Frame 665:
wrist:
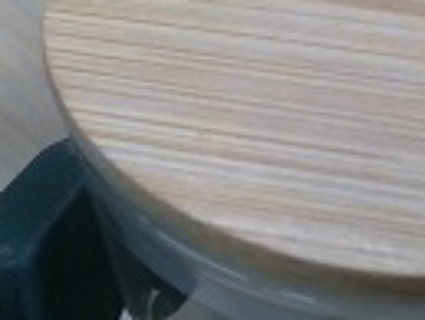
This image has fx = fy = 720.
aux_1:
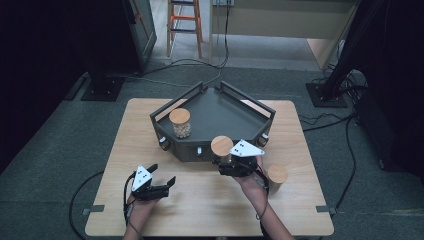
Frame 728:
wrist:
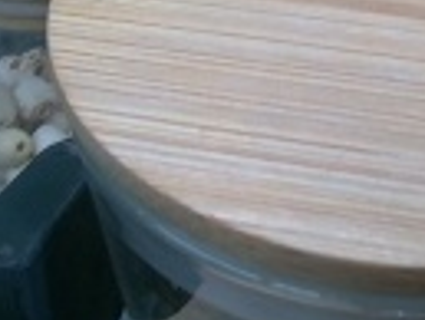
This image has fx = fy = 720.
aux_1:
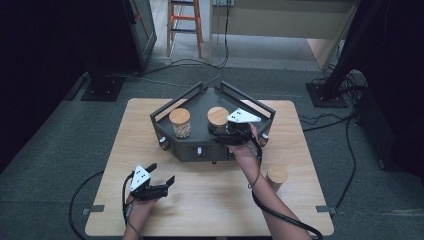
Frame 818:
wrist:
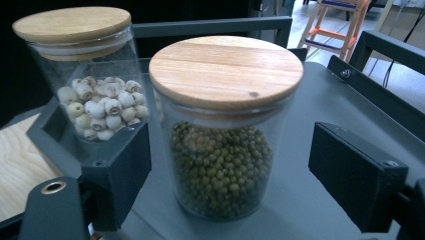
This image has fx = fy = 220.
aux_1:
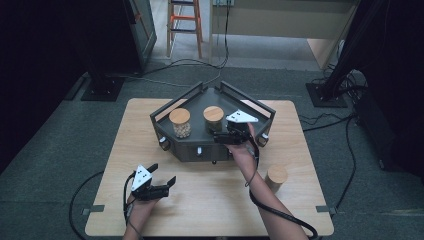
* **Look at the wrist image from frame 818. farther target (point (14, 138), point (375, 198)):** Point (14, 138)
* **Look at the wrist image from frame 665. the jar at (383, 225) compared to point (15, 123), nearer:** The jar at (383, 225)
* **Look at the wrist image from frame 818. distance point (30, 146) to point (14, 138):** 0.044m
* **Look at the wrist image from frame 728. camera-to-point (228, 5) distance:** 0.069m
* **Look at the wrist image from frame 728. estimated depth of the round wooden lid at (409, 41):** 0.065m
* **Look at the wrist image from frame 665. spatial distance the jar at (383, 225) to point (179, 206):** 0.015m
